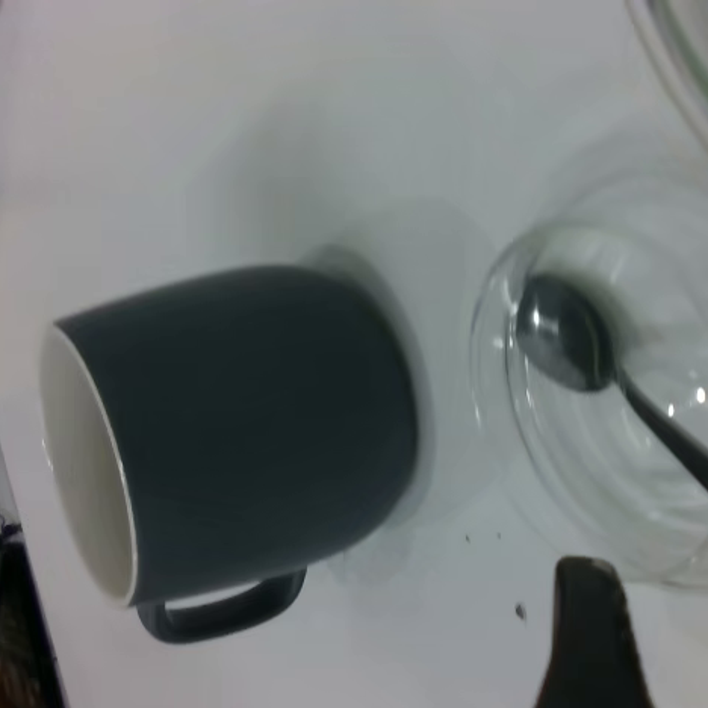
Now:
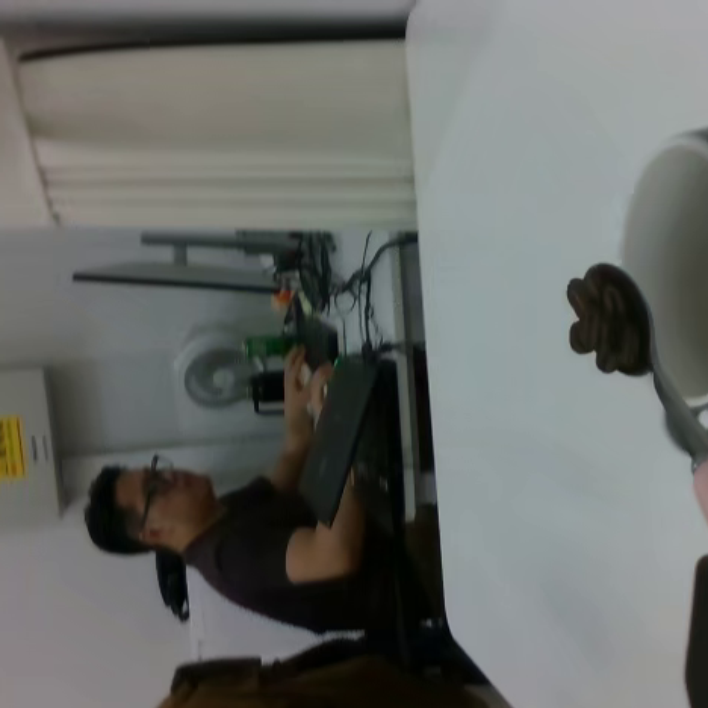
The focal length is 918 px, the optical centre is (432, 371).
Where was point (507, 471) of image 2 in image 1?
[115, 655]
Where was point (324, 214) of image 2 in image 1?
out of view
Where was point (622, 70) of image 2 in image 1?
[108, 235]
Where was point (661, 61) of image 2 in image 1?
[134, 225]
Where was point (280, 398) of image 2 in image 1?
out of view
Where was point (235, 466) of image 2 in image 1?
out of view
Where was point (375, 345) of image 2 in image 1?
[0, 528]
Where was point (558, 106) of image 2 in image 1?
[70, 272]
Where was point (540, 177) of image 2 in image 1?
hidden
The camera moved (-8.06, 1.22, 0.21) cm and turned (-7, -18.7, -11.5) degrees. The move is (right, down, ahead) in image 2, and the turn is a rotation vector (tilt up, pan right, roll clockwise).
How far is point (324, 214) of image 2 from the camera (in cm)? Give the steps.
Same point in image 1: out of view, so can't triangulate
Estimated depth ≈ 85.6 cm
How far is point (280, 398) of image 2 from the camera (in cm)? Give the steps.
Same point in image 1: out of view, so can't triangulate
Estimated depth ≈ 229.5 cm
